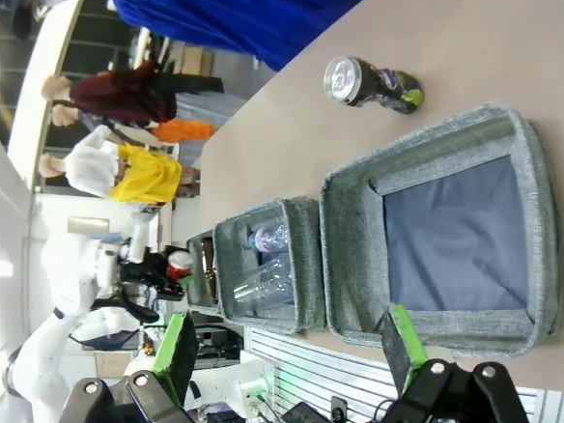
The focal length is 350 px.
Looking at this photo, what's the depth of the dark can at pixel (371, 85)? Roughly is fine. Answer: roughly 38 cm
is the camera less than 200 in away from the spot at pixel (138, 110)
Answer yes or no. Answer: yes
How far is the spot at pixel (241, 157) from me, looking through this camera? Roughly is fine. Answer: roughly 93 cm
